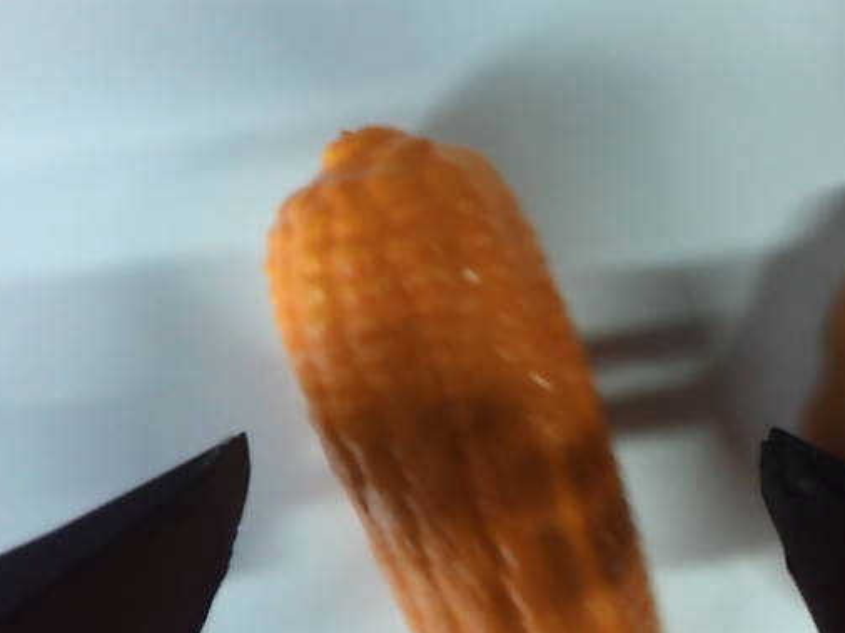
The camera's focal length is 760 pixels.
distance from fingertips to the corn located at (465, 438):
2.4 cm.
